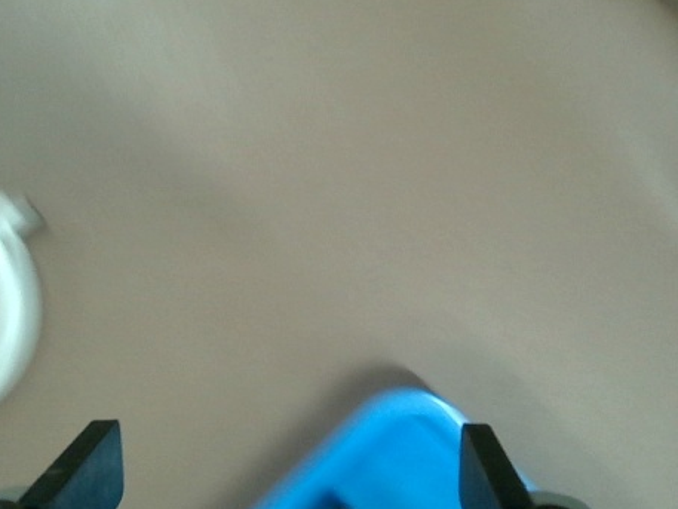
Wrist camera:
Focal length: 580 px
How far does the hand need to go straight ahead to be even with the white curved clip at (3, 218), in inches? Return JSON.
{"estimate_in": 8}

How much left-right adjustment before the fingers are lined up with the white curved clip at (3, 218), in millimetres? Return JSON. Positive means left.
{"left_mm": 194}

